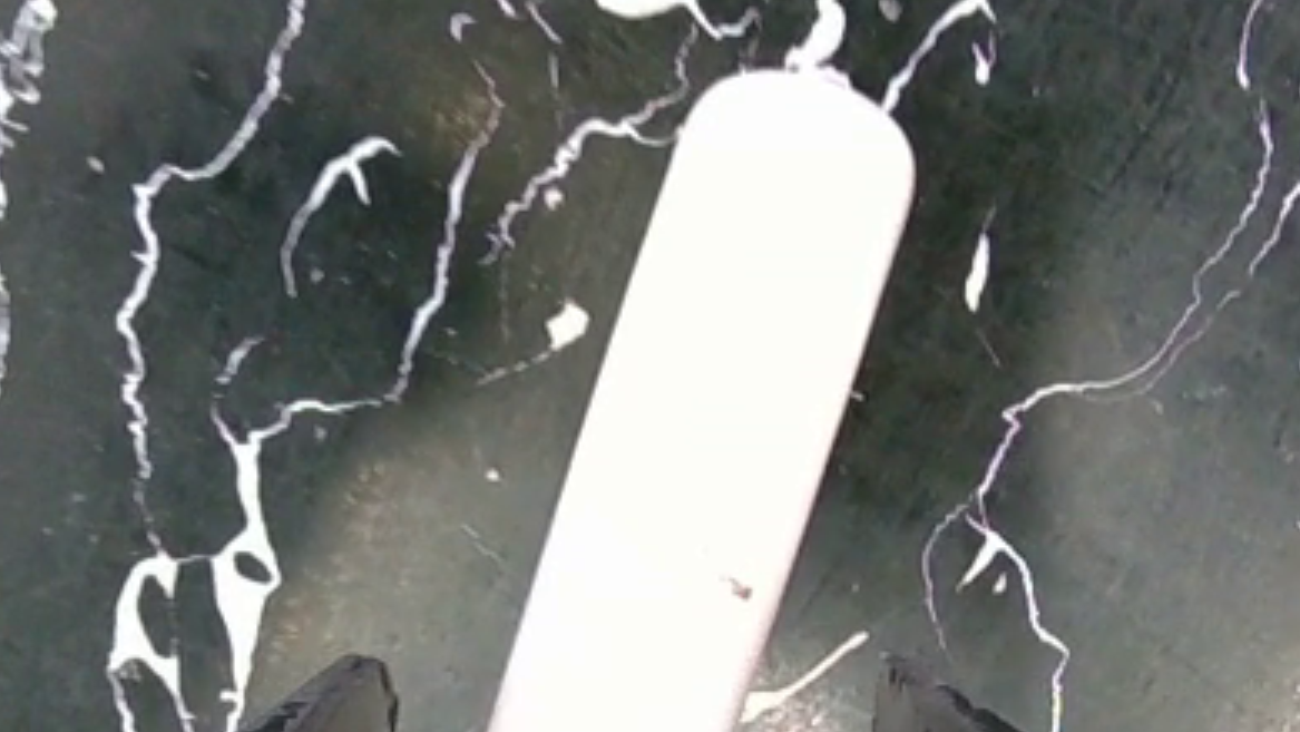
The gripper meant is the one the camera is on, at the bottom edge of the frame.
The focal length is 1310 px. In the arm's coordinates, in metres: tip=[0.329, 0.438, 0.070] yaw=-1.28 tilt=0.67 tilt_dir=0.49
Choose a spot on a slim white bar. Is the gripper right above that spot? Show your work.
Slim white bar: at (783, 202)
Spot straight below the gripper: (637, 699)
Offset right in the image ≈ 0.015 m
Offset up in the image ≈ 0.055 m
Image right, in the arm's axes = (cos(yaw), sin(yaw)) = (cos(-1.28), sin(-1.28)) = (0.287, -0.958)
Image up, in the arm's axes = (-sin(yaw), cos(yaw)) = (0.958, 0.287)
Move = offset right × image right + offset up × image up = 0.015 × (0.287, -0.958) + 0.055 × (0.958, 0.287) = (0.057, 0.001) m
New position = tip + move = (0.329, 0.438) + (0.057, 0.001) = (0.386, 0.439) m
Length of the move = √(0.057² + 0.001²) = 0.057 m
Lined up (within 0.02 m)? 0.057 ≥ 0.02, so no
